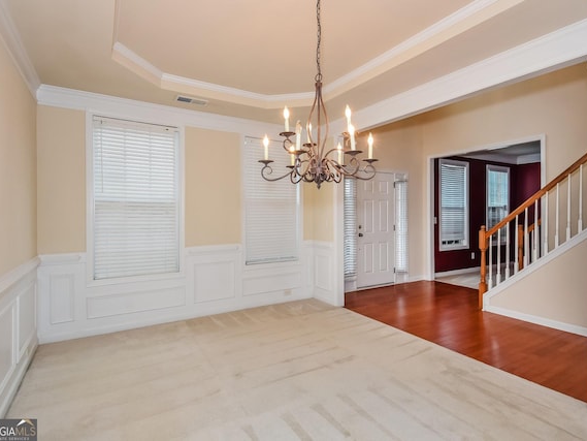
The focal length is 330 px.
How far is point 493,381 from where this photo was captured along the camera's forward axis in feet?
8.31

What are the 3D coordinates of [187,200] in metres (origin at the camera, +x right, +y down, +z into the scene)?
(-1.35, -0.25, 4.20)

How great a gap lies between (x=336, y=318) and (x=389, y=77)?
2.83 metres

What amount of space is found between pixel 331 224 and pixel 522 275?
8.23 ft

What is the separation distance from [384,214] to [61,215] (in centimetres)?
479

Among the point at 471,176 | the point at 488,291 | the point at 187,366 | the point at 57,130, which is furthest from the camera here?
the point at 471,176

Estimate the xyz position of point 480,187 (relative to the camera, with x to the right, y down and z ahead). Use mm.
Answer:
(4178, -737, 7181)

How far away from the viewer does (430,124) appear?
20.5 feet

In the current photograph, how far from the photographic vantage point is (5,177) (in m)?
2.37

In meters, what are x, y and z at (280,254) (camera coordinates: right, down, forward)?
(-0.20, 0.52, 4.94)

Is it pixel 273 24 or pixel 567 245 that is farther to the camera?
pixel 567 245

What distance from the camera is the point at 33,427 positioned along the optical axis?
206 centimetres

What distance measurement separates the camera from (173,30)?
2681mm

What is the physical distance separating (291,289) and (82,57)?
371cm

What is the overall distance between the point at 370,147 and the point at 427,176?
4.50 metres

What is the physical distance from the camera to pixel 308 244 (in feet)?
16.9

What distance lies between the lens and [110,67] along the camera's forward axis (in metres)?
3.01

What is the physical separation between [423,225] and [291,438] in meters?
5.28

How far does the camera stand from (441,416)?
2106 mm

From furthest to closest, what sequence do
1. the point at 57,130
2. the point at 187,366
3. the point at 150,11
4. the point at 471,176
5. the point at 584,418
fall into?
the point at 471,176 > the point at 57,130 > the point at 187,366 > the point at 150,11 > the point at 584,418

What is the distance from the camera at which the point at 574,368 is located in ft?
8.99

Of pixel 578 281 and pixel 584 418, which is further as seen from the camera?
pixel 578 281
